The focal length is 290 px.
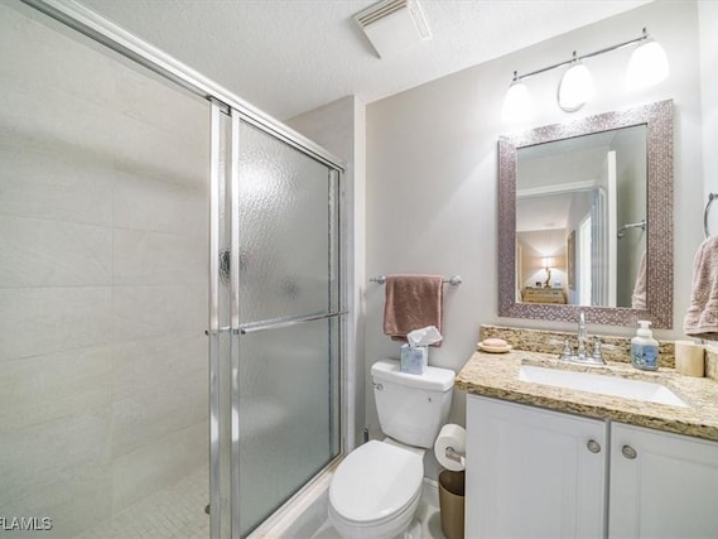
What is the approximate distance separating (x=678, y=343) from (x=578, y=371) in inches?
13.9

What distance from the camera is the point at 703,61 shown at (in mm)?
1021

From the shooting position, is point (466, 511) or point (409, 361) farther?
point (409, 361)

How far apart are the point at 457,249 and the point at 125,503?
2.09 metres

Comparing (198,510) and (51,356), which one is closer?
(51,356)

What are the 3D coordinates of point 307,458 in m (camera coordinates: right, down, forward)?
(-0.26, 0.98, 1.50)

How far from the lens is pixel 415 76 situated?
156 cm

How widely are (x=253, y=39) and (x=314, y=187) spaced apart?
711 mm

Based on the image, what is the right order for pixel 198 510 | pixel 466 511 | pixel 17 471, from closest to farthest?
pixel 466 511
pixel 17 471
pixel 198 510

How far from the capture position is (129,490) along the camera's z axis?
1.46m

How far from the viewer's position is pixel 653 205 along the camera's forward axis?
110 cm

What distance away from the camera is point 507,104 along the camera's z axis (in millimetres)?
1320

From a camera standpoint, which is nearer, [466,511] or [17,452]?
[466,511]

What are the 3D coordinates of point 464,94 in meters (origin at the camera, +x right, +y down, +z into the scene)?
(0.57, -0.94, 1.50)

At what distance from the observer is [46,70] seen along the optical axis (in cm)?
124

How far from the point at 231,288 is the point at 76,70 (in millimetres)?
1282

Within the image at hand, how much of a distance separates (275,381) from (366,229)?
39.2 inches

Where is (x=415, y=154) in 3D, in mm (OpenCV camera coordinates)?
(334, -666, 1636)

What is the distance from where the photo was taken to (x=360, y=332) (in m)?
1.75

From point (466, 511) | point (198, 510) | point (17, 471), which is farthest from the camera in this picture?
point (198, 510)

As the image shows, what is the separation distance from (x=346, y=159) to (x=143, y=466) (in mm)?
1994

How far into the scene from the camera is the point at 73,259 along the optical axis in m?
1.30

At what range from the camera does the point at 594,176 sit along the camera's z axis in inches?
48.1
